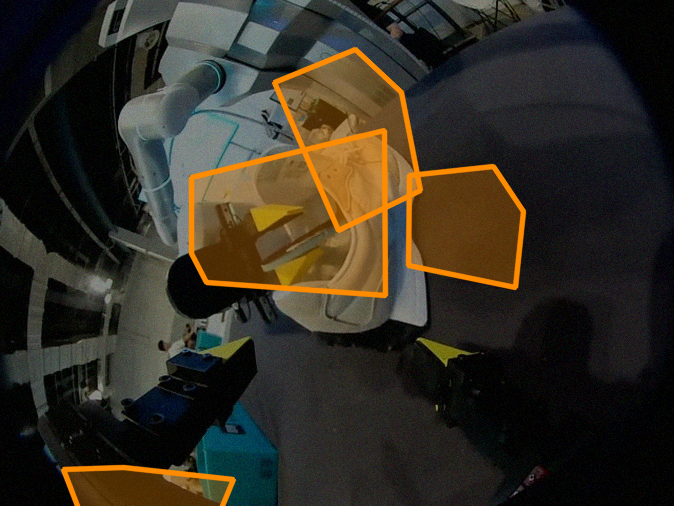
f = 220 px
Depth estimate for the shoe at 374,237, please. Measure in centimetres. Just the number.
17.0
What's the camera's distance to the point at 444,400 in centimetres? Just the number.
7.0
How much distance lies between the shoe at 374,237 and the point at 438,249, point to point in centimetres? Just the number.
7.0
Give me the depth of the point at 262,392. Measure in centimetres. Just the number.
41.0
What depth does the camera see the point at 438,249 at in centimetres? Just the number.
19.2
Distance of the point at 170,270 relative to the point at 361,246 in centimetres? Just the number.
18.0
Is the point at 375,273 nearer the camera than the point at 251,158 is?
yep
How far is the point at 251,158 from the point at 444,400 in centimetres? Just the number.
352.3
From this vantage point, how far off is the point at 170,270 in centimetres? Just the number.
17.2
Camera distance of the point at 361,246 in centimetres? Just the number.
16.0
